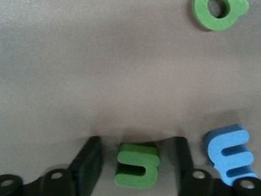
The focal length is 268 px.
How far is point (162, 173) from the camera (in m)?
0.157
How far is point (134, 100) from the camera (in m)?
0.148
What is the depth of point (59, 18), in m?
0.139
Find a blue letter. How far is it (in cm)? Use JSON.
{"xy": [228, 152], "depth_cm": 15.0}
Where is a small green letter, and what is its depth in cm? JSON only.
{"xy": [136, 166], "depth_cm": 15.5}
